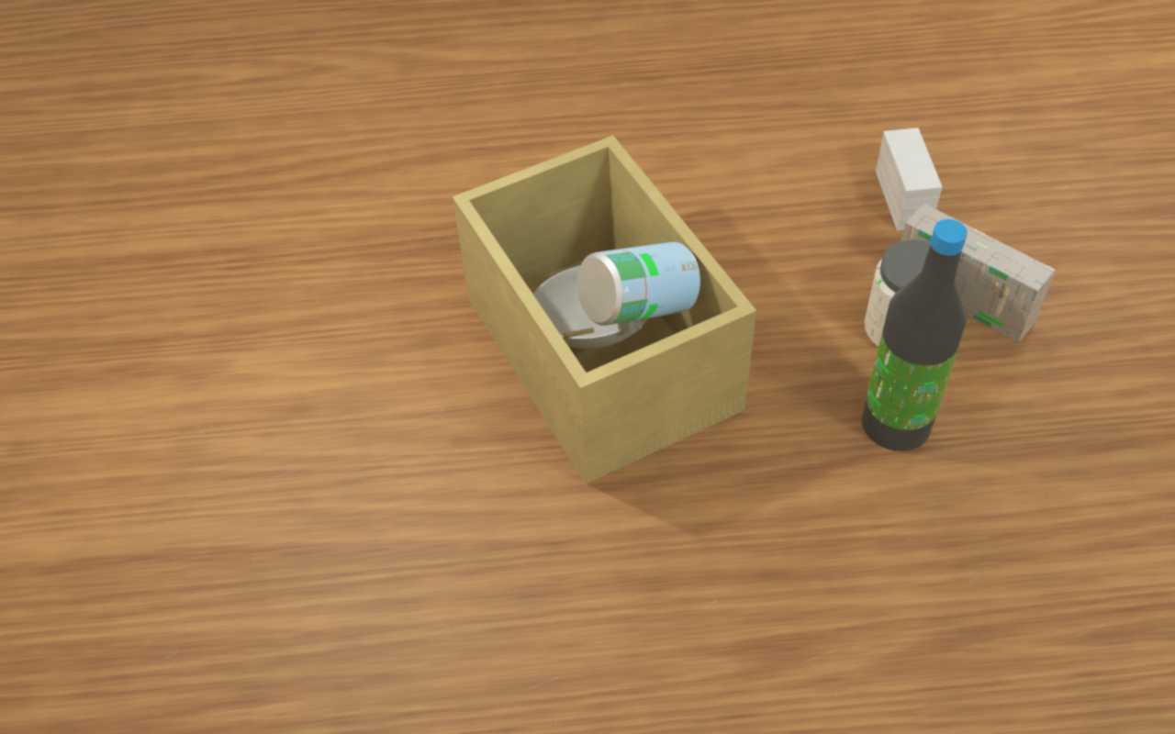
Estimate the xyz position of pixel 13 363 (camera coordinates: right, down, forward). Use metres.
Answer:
(-0.670, -0.004, 1.476)

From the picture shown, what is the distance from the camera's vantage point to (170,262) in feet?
5.15

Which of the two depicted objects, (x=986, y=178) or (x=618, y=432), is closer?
(x=618, y=432)

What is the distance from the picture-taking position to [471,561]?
4.259ft

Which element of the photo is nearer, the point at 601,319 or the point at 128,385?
the point at 601,319

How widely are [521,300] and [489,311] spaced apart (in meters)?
0.16

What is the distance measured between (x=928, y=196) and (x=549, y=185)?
1.525 feet

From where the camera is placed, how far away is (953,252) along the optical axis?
1.15m

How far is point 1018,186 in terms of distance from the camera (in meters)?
1.61

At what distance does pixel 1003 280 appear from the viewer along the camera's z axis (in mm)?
1405

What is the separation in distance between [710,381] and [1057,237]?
531 millimetres

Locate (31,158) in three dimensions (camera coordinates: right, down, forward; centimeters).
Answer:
(-74.4, -27.9, 169.4)

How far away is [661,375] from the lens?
1.27 m

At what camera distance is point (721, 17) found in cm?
183.9

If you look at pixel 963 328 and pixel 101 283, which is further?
pixel 101 283

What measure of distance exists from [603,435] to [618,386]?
0.241ft

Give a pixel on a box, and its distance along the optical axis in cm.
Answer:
[991,277], 141.5 cm

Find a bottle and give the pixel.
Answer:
[918, 347]

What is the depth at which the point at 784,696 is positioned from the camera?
1199 millimetres
